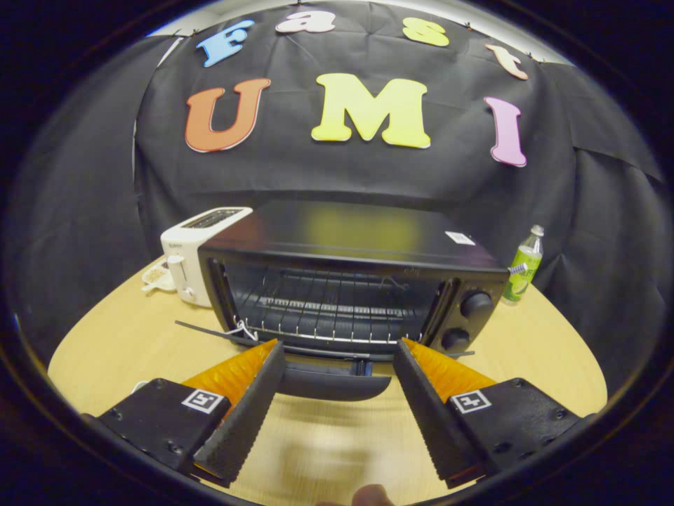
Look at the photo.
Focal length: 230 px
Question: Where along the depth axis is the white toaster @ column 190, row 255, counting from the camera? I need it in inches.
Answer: 12

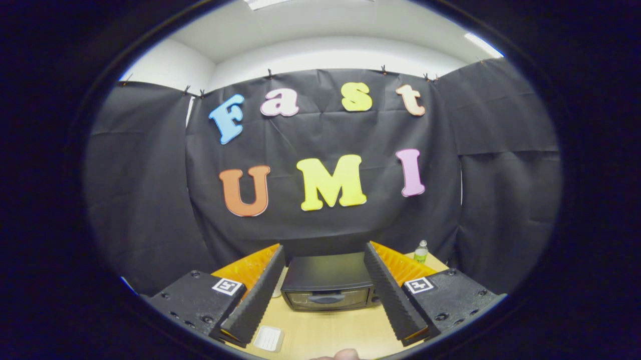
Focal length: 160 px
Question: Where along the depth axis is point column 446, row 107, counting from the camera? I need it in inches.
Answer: 35

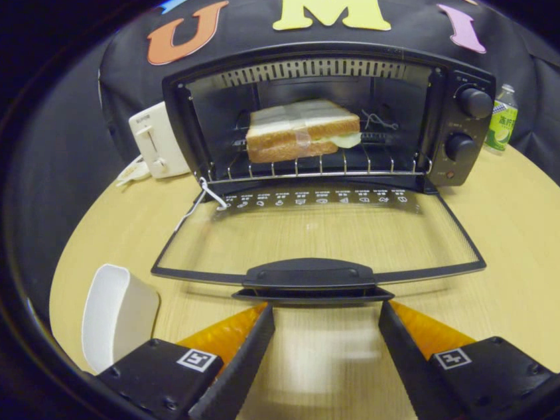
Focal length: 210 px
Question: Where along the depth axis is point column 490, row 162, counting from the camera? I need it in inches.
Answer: 10

